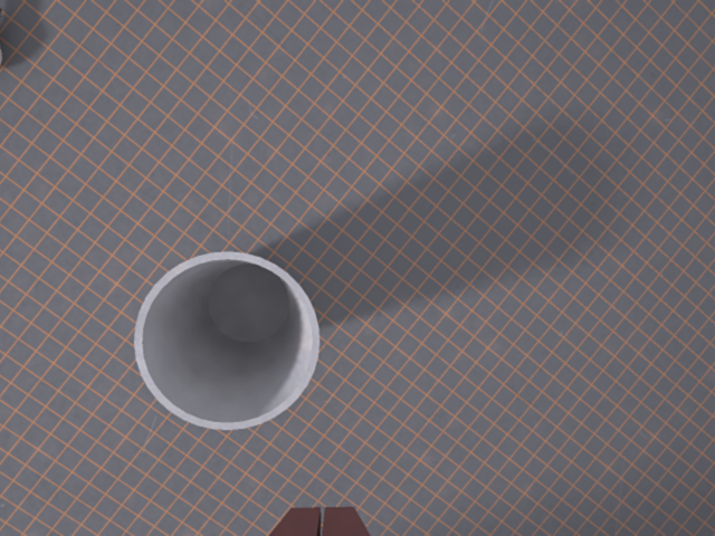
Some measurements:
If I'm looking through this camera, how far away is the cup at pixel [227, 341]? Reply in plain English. The cup at pixel [227, 341] sits about 31.4 centimetres away.
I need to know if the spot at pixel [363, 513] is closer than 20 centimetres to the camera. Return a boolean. false
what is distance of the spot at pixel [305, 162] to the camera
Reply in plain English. Roughly 31.9 centimetres.
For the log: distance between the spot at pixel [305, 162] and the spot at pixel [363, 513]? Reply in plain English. Somewhere around 21.4 centimetres.
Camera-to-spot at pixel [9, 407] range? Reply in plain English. The depth is 31.6 centimetres.
